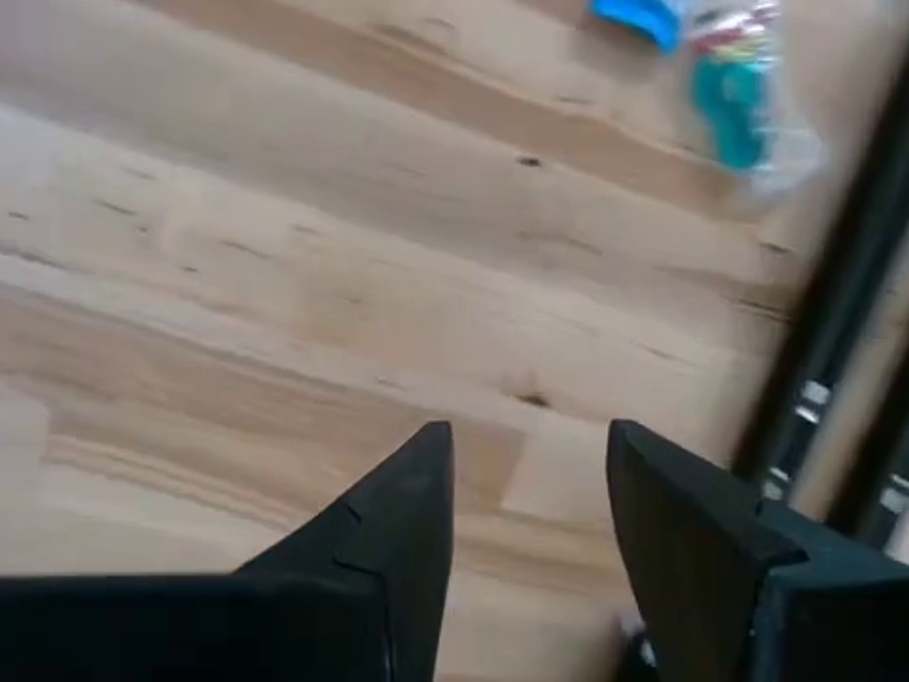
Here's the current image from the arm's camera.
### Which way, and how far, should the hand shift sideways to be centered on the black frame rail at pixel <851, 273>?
131 mm to the right

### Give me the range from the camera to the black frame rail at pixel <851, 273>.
Roughly 234 mm

